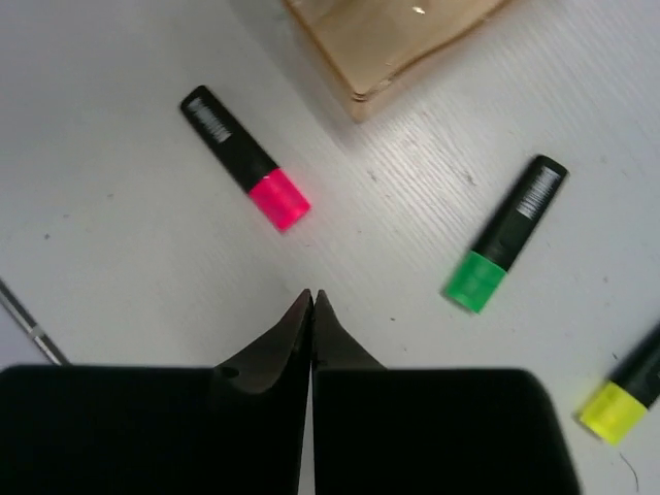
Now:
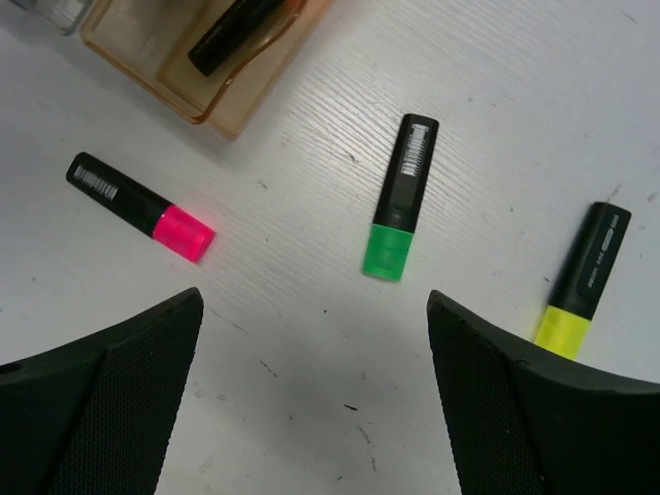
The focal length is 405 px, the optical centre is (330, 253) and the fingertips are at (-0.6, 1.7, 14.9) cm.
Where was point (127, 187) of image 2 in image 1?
[239, 135]
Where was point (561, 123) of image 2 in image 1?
out of view
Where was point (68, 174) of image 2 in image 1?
[183, 103]
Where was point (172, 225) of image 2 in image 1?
[273, 189]
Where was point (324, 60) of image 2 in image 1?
[476, 73]
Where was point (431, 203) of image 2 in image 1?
[531, 248]
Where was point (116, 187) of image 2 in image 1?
[229, 131]
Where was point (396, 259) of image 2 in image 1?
[481, 291]
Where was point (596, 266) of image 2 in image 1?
out of view
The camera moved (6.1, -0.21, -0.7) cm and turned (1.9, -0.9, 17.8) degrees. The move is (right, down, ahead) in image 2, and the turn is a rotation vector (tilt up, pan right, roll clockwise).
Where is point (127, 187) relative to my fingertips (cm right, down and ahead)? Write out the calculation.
In image 1: (239, 135)
Lens distortion: small
Without the rotation = (239, 135) rotated by (-1.9, 0.9, -17.8) degrees = (217, 182)
Parallax in x = 217 − 127 = 90 px
Pixels from centre = 217 − 330 = -113 px
Depth = (focal length × move right − pixels from centre × move ahead) / parallax = (405 × 6.1 − (-113) × (-0.7)) / 90 = (2470.5 − 79.1) / 90 = 2391.4 / 90 = 26.6 cm
Right of the camera ≈ -13.5 cm
Down from the camera ≈ -4.4 cm
From the fingertips = (right, down, depth) − fingertips = (-13.5, -4.4, 26.6) − (-0.6, 1.7, 14.9) = (-12.9, -6.1, 11.7) cm
Between the fingers? no
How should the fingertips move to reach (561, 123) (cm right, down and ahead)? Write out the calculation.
In image 1: out of view, so can't triangulate
Estimated depth ≈ 25.7 cm
Right of the camera ≈ 14.9 cm
Down from the camera ≈ -8.4 cm
From the fingertips = (right, down, depth) − fingertips = (14.9, -8.4, 25.7) − (-0.6, 1.7, 14.9) = (15.5, -10.1, 10.8) cm
Between the fingers? no
